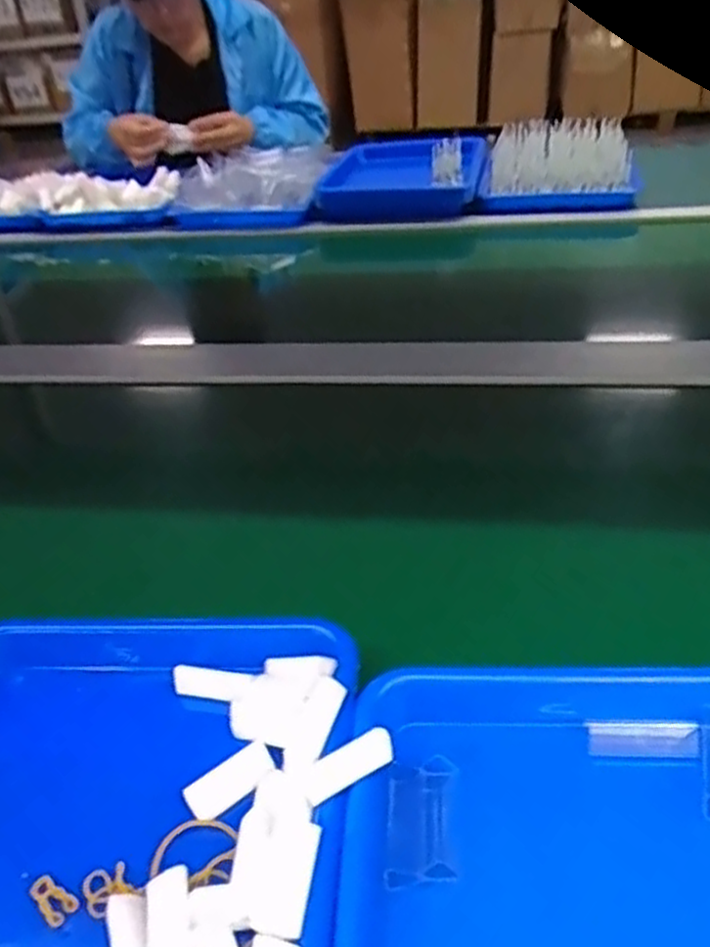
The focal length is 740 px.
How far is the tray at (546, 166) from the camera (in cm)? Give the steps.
Endpoints: (478, 186), (637, 182)
Actual size ≈ 26.2 cm
Apparent size = √((637 - 478)² + (186 - 182)²) = 159 px
Distance = focal length · actual size / apparent size = 740 · 26.2 / 159 = 121.9 cm
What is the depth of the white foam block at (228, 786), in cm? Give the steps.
Endpoints: (189, 810), (270, 755)
Actual size ≈ 5.0 cm
Apparent size = √((270 - 189)² + (810 - 755)²) = 98 px
Distance = focal length · actual size / apparent size = 740 · 5.0 / 98 = 37.8 cm
